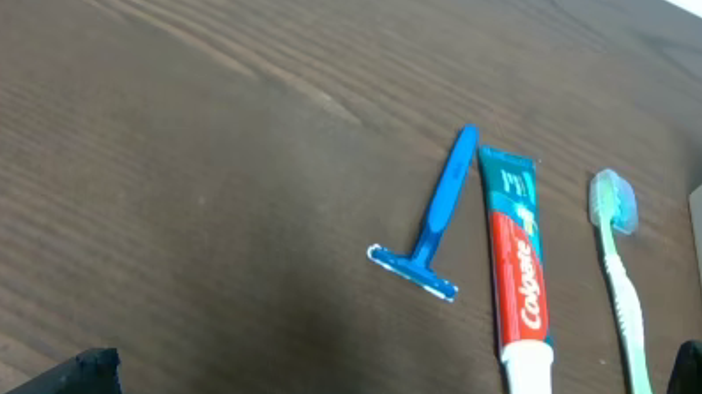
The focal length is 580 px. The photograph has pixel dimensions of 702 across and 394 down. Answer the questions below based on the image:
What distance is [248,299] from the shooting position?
0.24 meters

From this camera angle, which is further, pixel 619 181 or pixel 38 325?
pixel 619 181

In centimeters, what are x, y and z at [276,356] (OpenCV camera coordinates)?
(-2.8, 6.1, 22.6)

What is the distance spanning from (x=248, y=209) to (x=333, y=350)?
7.4cm

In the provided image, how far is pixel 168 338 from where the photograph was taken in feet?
0.72

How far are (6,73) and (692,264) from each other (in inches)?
14.76

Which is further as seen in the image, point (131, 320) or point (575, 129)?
point (575, 129)

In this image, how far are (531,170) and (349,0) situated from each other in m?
0.17

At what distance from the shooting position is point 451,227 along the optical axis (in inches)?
11.40

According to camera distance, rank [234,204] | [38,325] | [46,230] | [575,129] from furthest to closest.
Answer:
1. [575,129]
2. [234,204]
3. [46,230]
4. [38,325]

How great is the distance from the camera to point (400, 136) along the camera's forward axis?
12.52 inches

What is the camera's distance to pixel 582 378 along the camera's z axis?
0.847 feet

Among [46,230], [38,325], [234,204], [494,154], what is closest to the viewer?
[38,325]

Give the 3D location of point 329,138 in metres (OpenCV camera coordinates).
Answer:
(-0.011, -0.031, 0.302)

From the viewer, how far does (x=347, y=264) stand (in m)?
0.26

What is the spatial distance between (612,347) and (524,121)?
15.0 centimetres

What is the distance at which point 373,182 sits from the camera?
0.29 metres

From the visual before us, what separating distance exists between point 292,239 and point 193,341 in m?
0.06

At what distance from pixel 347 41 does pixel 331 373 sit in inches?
8.22

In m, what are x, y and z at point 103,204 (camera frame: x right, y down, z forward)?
(-0.102, 0.003, 0.243)

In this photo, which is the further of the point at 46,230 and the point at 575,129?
the point at 575,129

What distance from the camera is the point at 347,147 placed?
30.2 cm

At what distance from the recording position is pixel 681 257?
1.070 feet
